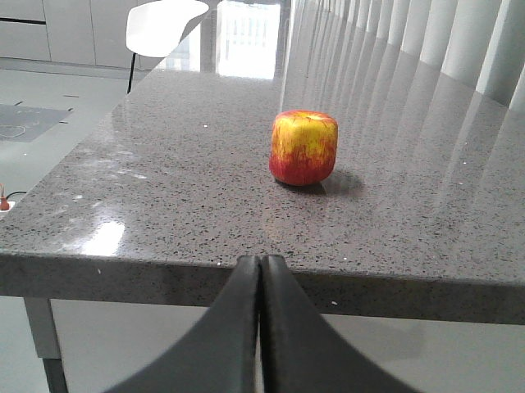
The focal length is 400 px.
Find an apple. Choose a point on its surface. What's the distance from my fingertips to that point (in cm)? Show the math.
Where the fingertips would meet: pixel (261, 284), depth ~ 12.0 cm
Apple: pixel (303, 147), depth ~ 36.2 cm
Forward = object depth - fingertip depth = 36.2 - 12.0 = 24.2 cm
Right of the fingertips ~ 3.8 cm
Down from the fingertips ~ -6.3 cm
Straight-line distance = sqrt(forward**2 + right**2 + down**2) = sqrt(24.2**2 + 3.8**2 + (-6.3)**2) = 25.3 cm
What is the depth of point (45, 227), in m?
0.297
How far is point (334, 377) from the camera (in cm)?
6.3
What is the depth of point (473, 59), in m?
0.919
